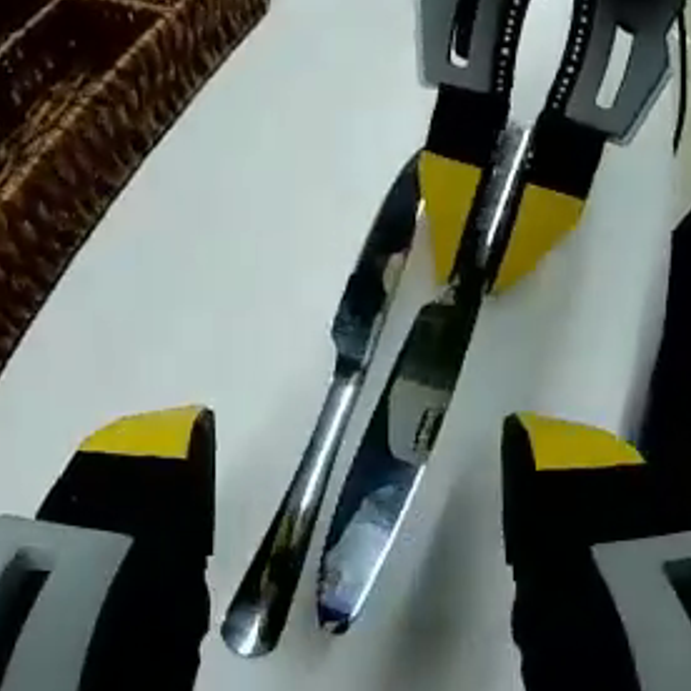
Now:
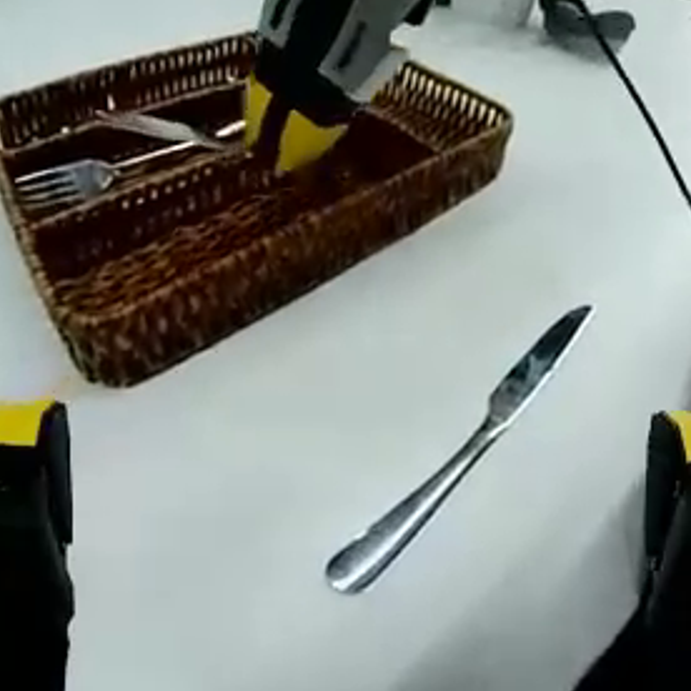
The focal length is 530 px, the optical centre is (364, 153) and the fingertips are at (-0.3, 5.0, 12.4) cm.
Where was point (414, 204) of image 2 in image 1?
[155, 93]
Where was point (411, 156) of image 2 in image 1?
[132, 32]
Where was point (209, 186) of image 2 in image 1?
out of view
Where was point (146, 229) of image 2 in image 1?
out of view
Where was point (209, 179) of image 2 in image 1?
out of view
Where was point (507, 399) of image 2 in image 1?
[355, 328]
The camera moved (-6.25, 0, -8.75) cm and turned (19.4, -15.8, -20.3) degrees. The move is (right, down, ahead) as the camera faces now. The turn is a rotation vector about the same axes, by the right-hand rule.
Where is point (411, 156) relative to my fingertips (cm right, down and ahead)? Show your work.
Match in image 1: (132, 32)
Lens distortion: too large to triangulate
Depth ≈ 37.0 cm
Right of the camera = (x - centre x) · depth / focal length = (411 - 364) · 37.0 / 530 = 3.3 cm
Down from the camera = (y - centre y) · depth / focal length = (156 - 153) · 37.0 / 530 = 0.2 cm
From the fingertips = (right, down, depth) - fingertips = (3.3, 0.2, 37.0) - (-0.3, 5.0, 12.4) = (3.6, -4.8, 24.6) cm
Would closing now pinch that exact spot? no
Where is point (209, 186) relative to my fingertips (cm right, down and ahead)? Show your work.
Match in image 1: out of view, so can't triangulate
Depth ≈ 31.8 cm
Right of the camera ≈ -9.6 cm
Down from the camera ≈ 2.0 cm
From the fingertips = (right, down, depth) - fingertips = (-9.6, 2.0, 31.8) - (-0.3, 5.0, 12.4) = (-9.3, -3.0, 19.4) cm
Would closing now pinch that exact spot? no
